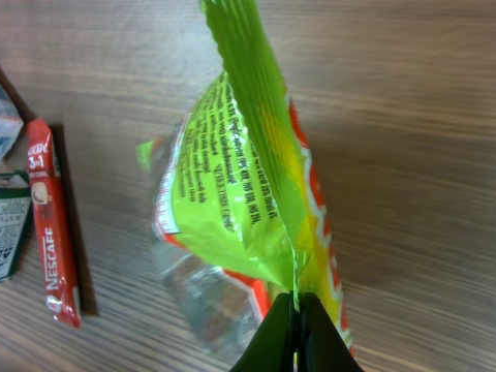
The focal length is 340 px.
1. fingertips—the red packet distance? Tell me briefly.
Around 23.3 centimetres to the red packet.
